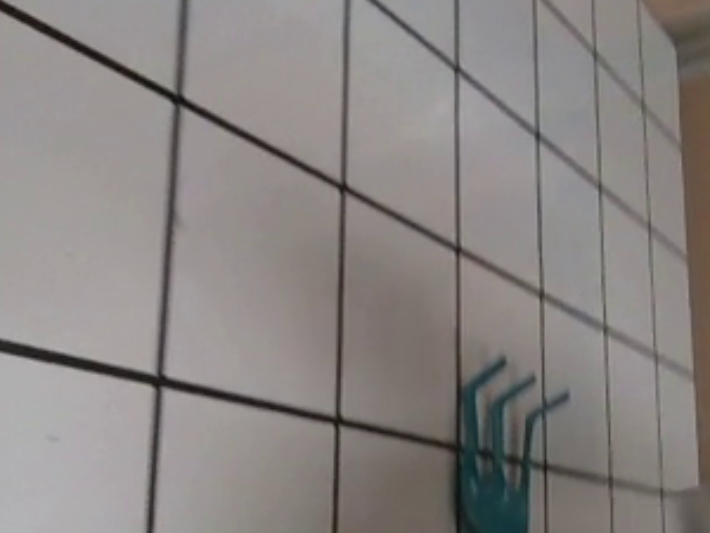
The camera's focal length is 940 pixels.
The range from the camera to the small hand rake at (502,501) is 0.468 m.
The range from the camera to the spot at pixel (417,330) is 0.440 m.
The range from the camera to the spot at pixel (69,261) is 0.276 m.
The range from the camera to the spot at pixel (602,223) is 0.667 m.
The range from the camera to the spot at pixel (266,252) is 0.356 m.
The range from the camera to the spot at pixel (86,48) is 0.297 m.
